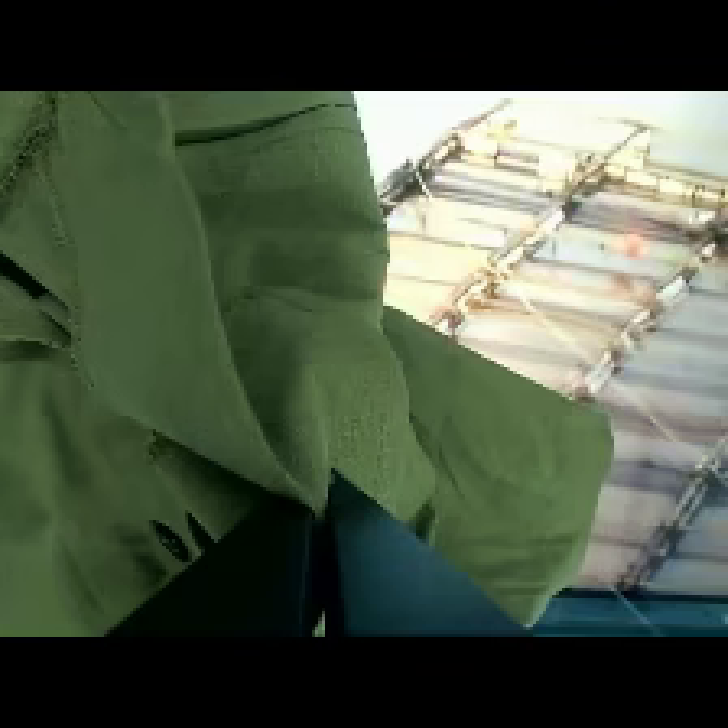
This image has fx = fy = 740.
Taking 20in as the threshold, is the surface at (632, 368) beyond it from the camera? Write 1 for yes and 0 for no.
0
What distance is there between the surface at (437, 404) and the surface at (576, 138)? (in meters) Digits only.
0.144
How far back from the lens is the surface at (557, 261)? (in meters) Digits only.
0.363
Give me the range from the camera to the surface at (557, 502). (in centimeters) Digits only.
34.4
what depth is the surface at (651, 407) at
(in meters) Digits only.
0.380
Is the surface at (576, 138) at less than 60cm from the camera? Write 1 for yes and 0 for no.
1
